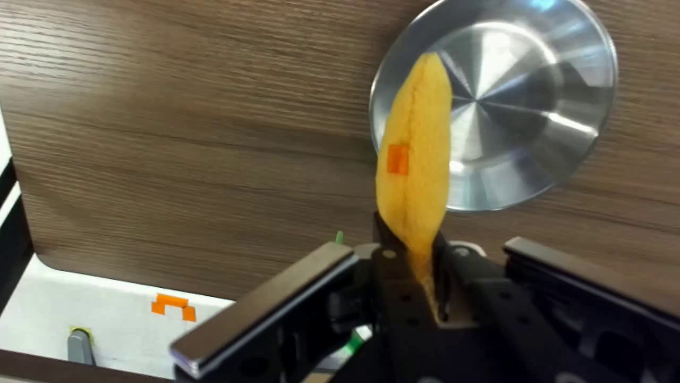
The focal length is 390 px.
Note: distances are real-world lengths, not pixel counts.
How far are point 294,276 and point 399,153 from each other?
0.060 m

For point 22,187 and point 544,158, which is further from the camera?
point 22,187

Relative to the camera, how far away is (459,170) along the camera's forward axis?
27.4cm

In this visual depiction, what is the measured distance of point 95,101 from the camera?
0.279 m

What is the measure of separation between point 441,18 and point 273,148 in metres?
0.140

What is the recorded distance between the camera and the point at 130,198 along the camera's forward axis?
0.316 m

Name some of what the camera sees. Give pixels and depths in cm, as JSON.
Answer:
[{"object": "silver pan", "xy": [515, 169], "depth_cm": 26.8}, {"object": "carrot", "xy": [415, 153], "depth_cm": 13.8}]

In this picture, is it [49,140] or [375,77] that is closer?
[375,77]

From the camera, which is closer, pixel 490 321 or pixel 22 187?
pixel 490 321

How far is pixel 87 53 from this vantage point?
26.3cm

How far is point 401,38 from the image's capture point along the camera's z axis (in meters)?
0.228

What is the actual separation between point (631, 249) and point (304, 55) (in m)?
0.284

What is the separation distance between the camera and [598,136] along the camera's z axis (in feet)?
0.810

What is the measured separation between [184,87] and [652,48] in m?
0.296

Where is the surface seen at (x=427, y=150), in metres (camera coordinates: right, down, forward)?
(0.030, -0.015, 0.138)

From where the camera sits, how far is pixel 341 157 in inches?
11.14

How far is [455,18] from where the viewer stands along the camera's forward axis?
0.226 metres

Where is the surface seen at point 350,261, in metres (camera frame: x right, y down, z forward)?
(0.003, 0.021, 0.120)
